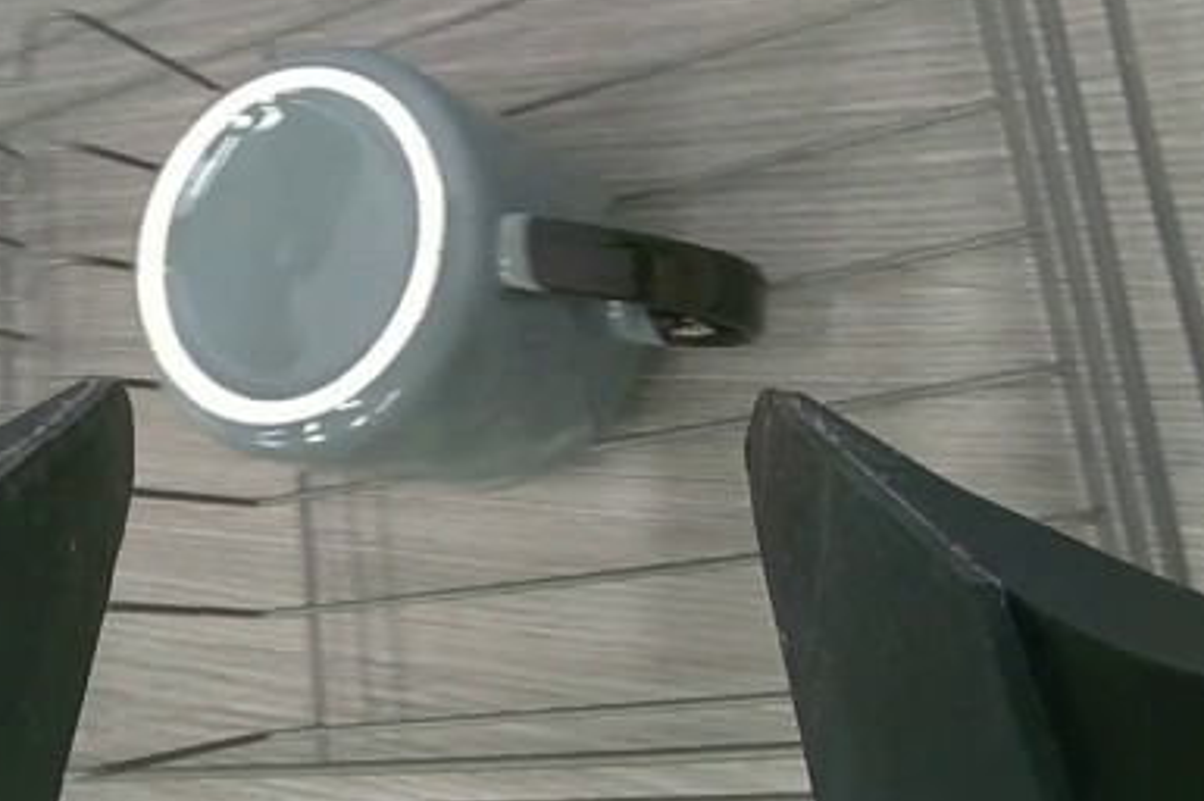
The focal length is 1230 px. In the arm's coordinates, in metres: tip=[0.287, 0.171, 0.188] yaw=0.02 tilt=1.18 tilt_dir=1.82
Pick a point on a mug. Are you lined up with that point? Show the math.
Mug: at (383, 289)
Going straight down, the gripper lands at: (785, 502)
Error right in the image ≈ -0.043 m
Error up in the image ≈ 0.033 m
Image right, in the arm's axes = (cos(yaw), sin(yaw)) = (cos(0.02), sin(0.02)) = (1.000, 0.020)
Image up, in the arm's axes = (-sin(yaw), cos(yaw)) = (-0.020, 1.000)
Move = error right × image right + error up × image up = -0.043 × (1.000, 0.020) + 0.033 × (-0.020, 1.000) = (-0.044, 0.032) m
New position = tip + move = (0.287, 0.171) + (-0.044, 0.032) = (0.243, 0.203) m
Distance to move = √((-0.044)² + 0.032²) = 0.054 m
Lined up (within 0.02 m)? 0.054 ≥ 0.02, so no
